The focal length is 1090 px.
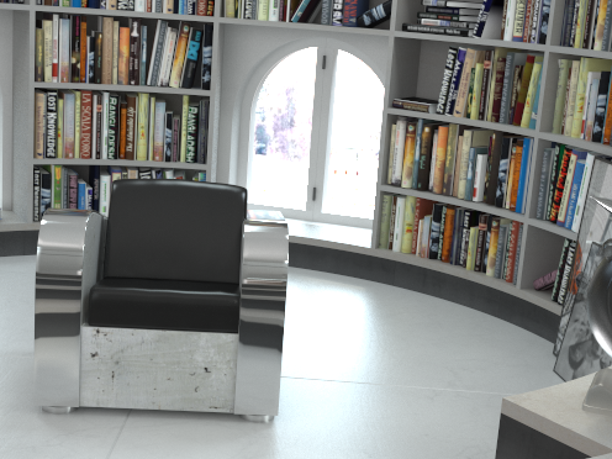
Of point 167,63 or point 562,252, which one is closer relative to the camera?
point 562,252

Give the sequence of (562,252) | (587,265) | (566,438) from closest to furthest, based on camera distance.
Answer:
(566,438), (587,265), (562,252)

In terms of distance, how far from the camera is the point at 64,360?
3582mm

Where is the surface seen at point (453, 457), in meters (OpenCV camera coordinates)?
(0.48, 0.74, 3.53)

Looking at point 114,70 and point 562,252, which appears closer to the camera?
point 562,252

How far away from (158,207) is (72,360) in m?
0.72

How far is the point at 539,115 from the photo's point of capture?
4900 millimetres

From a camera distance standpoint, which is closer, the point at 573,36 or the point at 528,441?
the point at 528,441

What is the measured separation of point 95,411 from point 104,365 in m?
0.19

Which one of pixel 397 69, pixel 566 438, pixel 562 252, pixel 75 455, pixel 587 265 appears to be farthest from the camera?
pixel 397 69

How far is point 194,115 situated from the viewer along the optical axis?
5.82 metres

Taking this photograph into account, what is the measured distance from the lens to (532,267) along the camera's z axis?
5.07 meters

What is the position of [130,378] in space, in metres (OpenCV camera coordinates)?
(-0.59, 0.50, 3.62)

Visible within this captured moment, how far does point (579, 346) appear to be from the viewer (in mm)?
4293

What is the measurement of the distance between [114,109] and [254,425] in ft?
8.46

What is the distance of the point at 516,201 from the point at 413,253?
2.34ft

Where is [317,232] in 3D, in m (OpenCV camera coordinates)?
(0.06, 0.02, 5.97)

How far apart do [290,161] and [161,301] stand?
25902 millimetres

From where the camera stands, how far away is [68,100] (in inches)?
223

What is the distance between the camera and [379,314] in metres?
5.11

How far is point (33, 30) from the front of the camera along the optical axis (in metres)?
5.49

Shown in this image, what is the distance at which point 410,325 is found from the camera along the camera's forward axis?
16.3 ft

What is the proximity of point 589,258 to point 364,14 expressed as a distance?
188cm
